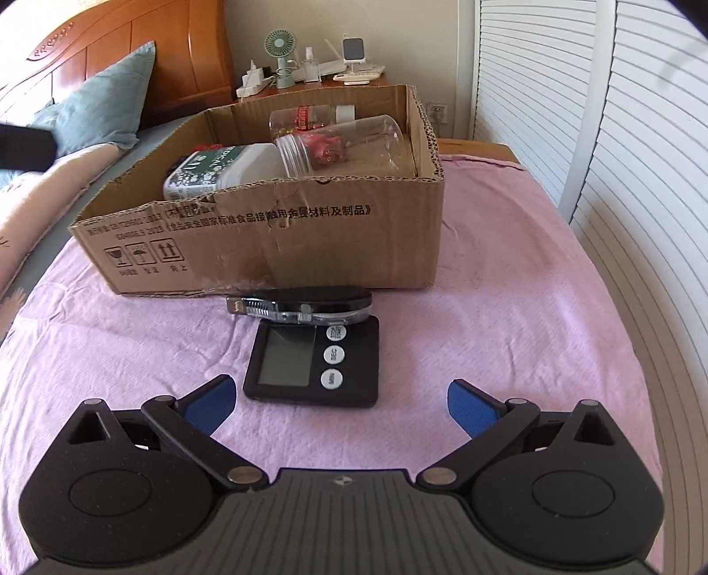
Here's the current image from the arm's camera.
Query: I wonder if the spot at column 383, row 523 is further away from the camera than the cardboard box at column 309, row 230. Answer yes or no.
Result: No.
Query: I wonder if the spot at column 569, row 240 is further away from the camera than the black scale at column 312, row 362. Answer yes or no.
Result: Yes.
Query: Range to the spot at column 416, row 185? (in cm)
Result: Roughly 14.3cm from the viewpoint.
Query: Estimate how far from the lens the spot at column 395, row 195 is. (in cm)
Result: Around 14.8cm.
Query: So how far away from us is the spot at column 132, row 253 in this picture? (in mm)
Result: About 191mm.
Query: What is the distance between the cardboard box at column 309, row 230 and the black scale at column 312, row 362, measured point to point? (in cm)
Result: Looks like 6.9cm.
